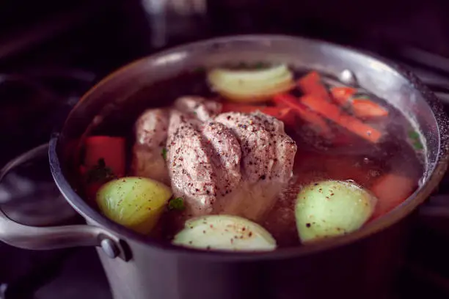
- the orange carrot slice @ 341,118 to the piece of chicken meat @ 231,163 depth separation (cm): 7.7
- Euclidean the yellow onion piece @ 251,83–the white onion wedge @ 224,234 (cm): 18.4
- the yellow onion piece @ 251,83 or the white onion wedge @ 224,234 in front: white onion wedge
